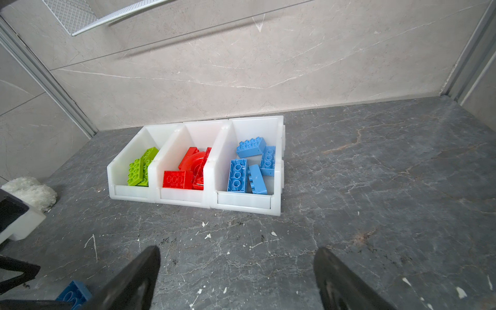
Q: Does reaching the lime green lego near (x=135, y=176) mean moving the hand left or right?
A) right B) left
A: B
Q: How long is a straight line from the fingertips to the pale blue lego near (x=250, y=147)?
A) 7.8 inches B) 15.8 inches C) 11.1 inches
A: C
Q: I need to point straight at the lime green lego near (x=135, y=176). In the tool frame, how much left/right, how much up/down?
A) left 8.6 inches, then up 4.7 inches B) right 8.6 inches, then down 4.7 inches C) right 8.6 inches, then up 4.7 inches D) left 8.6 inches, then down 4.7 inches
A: D
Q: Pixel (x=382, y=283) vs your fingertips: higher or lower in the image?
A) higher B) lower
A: B
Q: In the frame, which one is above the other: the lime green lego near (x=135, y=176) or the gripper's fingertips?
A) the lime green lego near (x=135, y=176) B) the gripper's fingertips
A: A
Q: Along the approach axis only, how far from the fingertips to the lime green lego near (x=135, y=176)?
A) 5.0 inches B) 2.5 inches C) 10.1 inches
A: C
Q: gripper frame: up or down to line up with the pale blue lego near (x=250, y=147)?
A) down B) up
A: A
